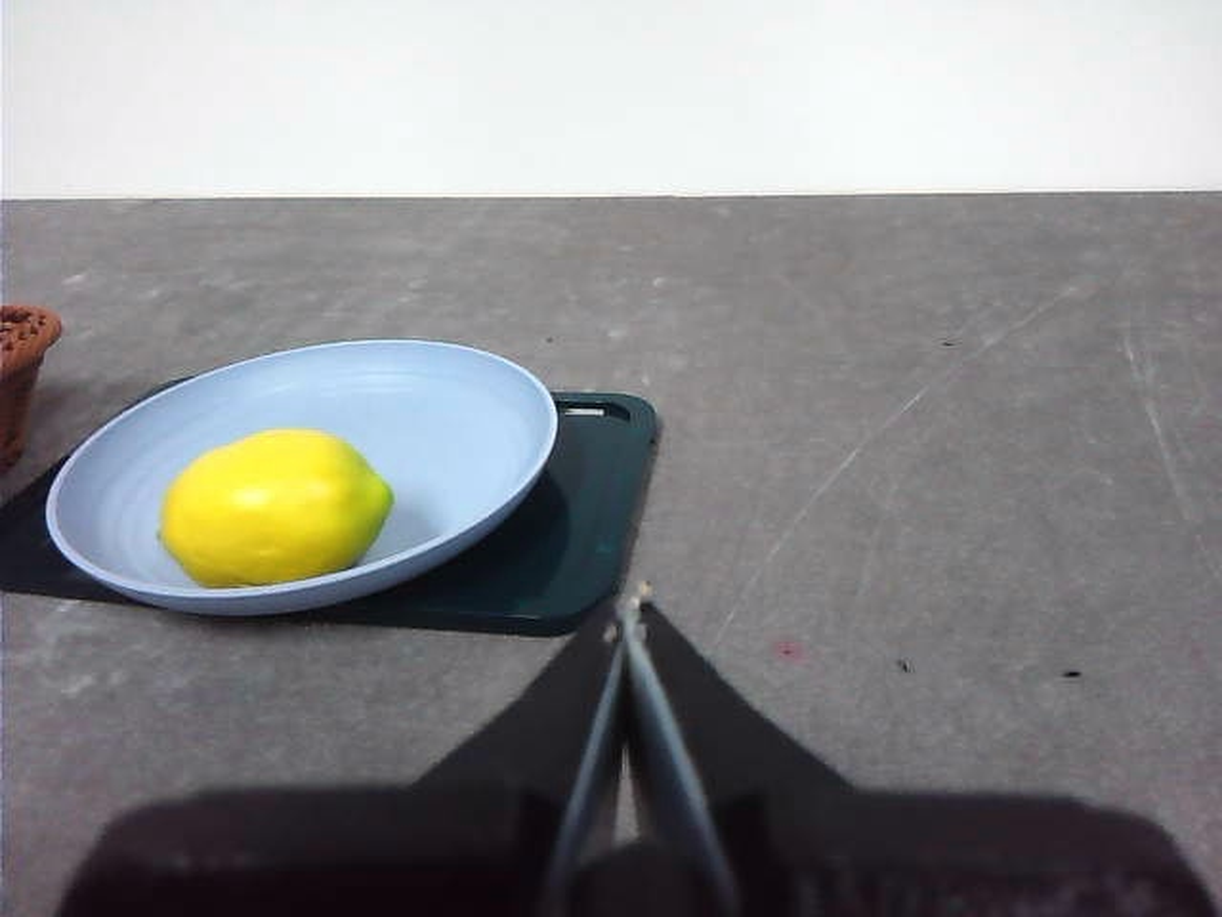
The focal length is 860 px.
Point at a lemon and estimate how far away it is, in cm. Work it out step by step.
Position in the image: (281, 505)
Endpoints: (262, 433), (287, 580)
Span in pixels = sqrt((287 - 262)^2 + (580 - 433)^2) = 149 px
Actual span: about 5.4 cm
Depth = focal length * actual span / span in pixels = 860 * 5.4 / 149 = 31.2 cm
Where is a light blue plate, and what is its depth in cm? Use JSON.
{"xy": [451, 421], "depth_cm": 40.6}
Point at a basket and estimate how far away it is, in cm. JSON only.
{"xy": [31, 329], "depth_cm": 39.5}
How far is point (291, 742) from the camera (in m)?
0.267
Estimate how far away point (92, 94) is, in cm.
75.7
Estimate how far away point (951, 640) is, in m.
0.291
